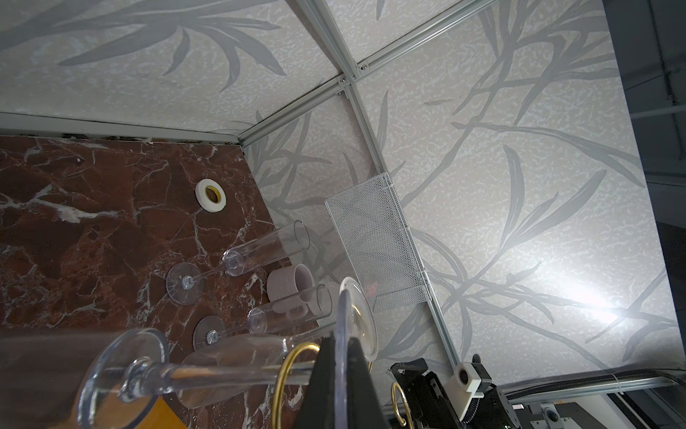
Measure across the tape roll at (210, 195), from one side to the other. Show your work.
True span ≈ 6.5 cm
Edges: (198, 202), (222, 188)
Apparent span = √((222 - 198)² + (202 - 188)²) = 28 px
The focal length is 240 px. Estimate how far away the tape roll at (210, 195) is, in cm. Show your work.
Distance = focal length · true span / apparent span = 240 · 6.5 / 28 = 55.7 cm
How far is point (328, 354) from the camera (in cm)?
8.0
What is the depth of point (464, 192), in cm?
68.7
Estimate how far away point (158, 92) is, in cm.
41.3
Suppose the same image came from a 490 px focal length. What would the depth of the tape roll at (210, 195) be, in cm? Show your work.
Distance = focal length · true span / apparent span = 490 · 6.5 / 28 = 113.8 cm
